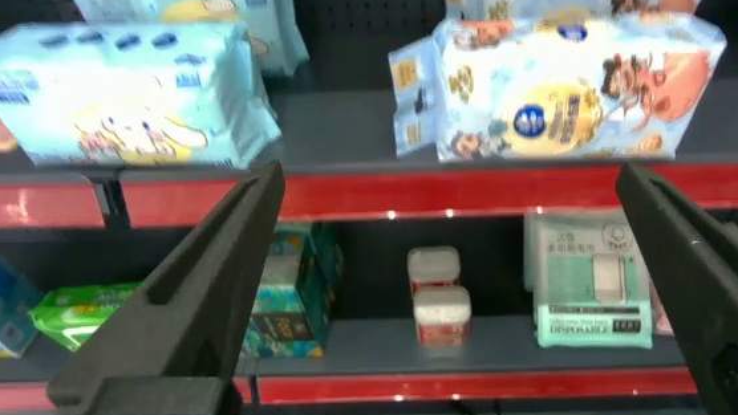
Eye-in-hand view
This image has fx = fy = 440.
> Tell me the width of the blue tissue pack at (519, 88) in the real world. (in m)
0.108
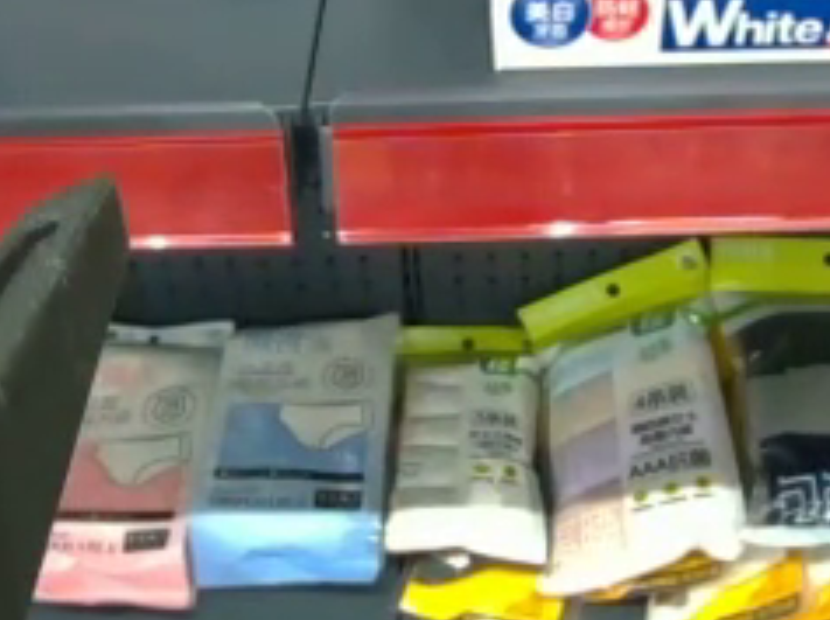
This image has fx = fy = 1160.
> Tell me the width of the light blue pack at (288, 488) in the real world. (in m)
0.104
